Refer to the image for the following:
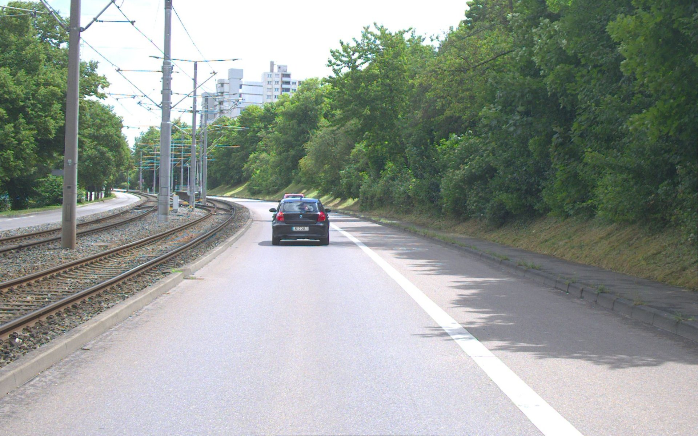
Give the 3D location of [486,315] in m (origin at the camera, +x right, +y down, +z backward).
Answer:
(1.83, 1.33, -16.29)

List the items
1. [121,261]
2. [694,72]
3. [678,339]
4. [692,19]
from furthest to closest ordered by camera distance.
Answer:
[121,261] → [694,72] → [692,19] → [678,339]

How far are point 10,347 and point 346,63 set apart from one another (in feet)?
185

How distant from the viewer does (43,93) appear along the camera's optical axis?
76.6 m

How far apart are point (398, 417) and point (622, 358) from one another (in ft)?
13.3

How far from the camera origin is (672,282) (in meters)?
20.3

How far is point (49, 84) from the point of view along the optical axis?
3061 inches

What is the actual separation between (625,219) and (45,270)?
39.6 ft

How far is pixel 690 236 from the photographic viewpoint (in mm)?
22892

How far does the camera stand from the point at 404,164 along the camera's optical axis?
73.0 m

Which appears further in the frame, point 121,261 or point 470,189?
point 470,189

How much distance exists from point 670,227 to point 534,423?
1644 cm

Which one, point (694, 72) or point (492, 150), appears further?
point (492, 150)

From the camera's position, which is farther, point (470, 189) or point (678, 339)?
point (470, 189)

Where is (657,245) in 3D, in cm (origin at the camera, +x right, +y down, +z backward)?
(589, 60, -2364)

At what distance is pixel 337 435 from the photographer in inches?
315

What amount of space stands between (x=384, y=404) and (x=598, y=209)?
2253cm

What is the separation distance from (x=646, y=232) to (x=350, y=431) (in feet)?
59.0

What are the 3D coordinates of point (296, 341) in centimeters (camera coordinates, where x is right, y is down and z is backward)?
(-53, 134, -1310)

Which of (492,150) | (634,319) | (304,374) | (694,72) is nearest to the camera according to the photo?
(304,374)

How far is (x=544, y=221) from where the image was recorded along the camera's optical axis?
3704 centimetres

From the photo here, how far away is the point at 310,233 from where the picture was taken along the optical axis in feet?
118

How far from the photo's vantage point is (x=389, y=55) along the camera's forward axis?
70479 millimetres
